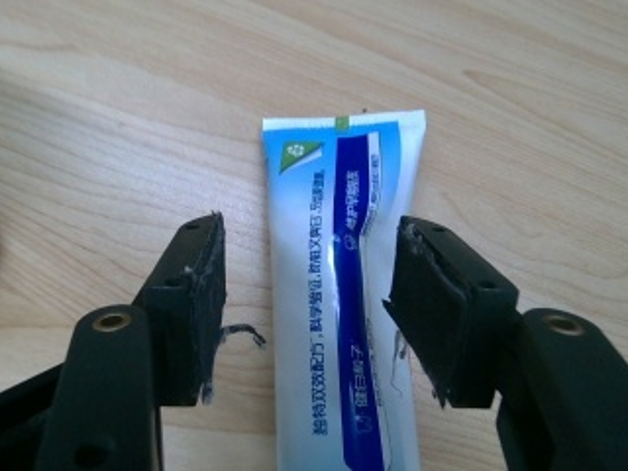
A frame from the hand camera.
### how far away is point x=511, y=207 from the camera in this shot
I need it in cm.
Maybe 17 cm.

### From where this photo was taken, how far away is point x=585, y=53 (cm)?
The depth is 21 cm.

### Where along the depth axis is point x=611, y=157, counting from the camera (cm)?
Approximately 19 cm.

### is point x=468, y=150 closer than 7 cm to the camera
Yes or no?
no

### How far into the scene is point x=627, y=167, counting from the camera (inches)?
Depth: 7 in.

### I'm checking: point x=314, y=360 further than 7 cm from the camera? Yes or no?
yes

